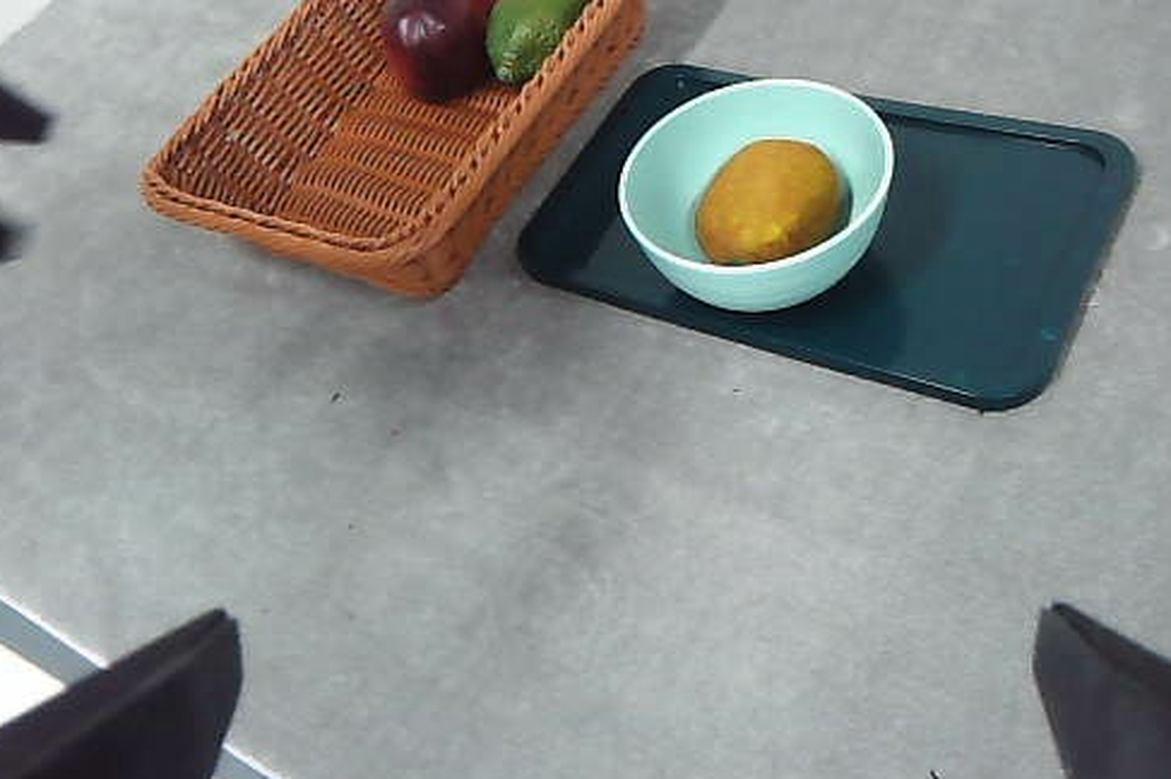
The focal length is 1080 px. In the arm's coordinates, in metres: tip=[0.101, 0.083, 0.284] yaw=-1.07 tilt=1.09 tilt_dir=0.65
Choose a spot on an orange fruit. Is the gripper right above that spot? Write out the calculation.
Orange fruit: pixel (768, 200)
Going straight down, the gripper lands: below the image
Offset right in the image ≈ 0.001 m
Offset up in the image ≈ 0.312 m
Image right, in the arm's axes = (cos(yaw), sin(yaw)) = (cos(-1.07), sin(-1.07)) = (0.480, -0.877)
Image up, in the arm's axes = (-sin(yaw), cos(yaw)) = (0.877, 0.480)
Move = offset right × image right + offset up × image up = 0.001 × (0.480, -0.877) + 0.312 × (0.877, 0.480) = (0.274, 0.149) m
Target = tip + move = (0.101, 0.083) + (0.274, 0.149) = (0.375, 0.232) m
Length of the move = √(0.274² + 0.149²) = 0.312 m
Lined up (within 0.02 m)? 0.312 ≥ 0.02, so no
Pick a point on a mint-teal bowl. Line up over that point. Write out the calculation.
Mint-teal bowl: pixel (655, 179)
Going straight down, the gripper lands: below the image
Offset right in the image ≈ -0.049 m
Offset up in the image ≈ 0.341 m
Image right, in the arm's axes = (cos(yaw), sin(yaw)) = (cos(-1.07), sin(-1.07)) = (0.480, -0.877)
Image up, in the arm's axes = (-sin(yaw), cos(yaw)) = (0.877, 0.480)
Move = offset right × image right + offset up × image up = -0.049 × (0.480, -0.877) + 0.341 × (0.877, 0.480) = (0.276, 0.207) m
Target = tip + move = (0.101, 0.083) + (0.276, 0.207) = (0.377, 0.290) m
Length of the move = √(0.276² + 0.207²) = 0.345 m
Lined up before the move (within 0.02 m)? 0.345 ≥ 0.02, so no
